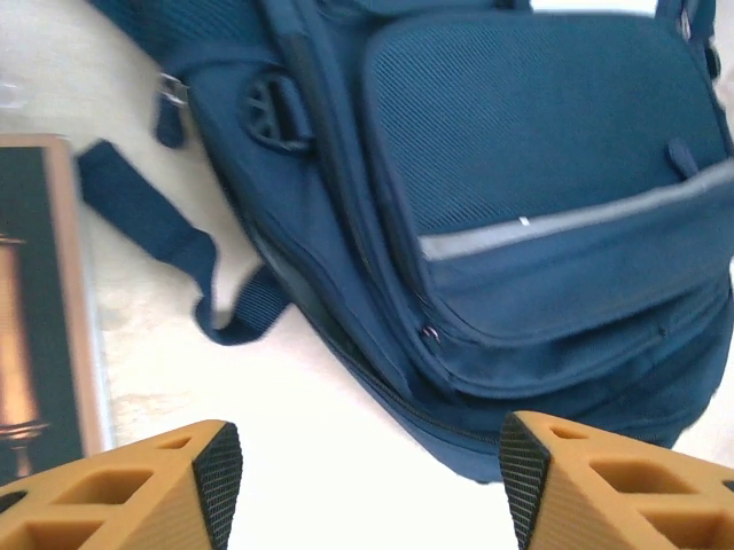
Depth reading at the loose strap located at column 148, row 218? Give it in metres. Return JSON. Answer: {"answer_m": 0.189}
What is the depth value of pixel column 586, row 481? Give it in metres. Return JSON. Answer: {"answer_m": 0.063}
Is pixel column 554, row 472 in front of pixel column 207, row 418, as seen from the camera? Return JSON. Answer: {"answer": true}
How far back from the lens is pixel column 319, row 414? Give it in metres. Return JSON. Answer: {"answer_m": 0.221}
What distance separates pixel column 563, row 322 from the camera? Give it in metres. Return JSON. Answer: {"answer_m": 0.207}
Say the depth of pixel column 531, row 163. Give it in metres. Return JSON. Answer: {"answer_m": 0.224}
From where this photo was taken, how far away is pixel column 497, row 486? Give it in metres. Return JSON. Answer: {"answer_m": 0.262}
